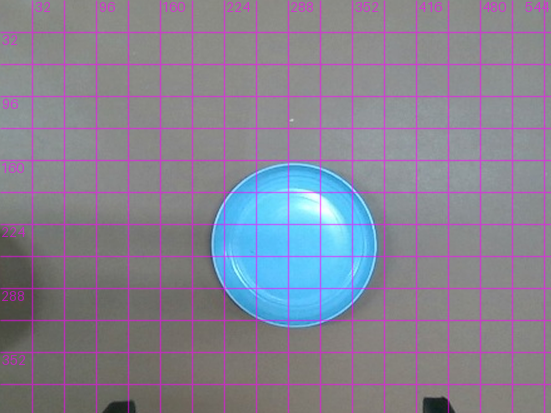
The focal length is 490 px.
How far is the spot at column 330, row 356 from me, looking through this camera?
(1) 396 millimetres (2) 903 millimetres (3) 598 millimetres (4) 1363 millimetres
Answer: 3
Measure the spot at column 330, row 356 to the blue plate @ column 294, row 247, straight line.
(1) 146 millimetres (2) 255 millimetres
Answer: 1
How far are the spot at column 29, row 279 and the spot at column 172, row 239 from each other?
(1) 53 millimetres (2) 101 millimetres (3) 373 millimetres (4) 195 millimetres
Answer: 4
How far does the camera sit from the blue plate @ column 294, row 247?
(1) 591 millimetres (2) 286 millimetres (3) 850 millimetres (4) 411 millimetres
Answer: 1
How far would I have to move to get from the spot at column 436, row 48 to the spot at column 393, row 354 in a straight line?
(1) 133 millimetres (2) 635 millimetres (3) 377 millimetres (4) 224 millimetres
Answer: 3
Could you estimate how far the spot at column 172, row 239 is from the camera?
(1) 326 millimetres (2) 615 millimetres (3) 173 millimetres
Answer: 2
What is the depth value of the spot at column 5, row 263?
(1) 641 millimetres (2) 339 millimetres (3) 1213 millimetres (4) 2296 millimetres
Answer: 1
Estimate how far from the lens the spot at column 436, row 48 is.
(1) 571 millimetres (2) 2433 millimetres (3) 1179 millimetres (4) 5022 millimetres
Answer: 1
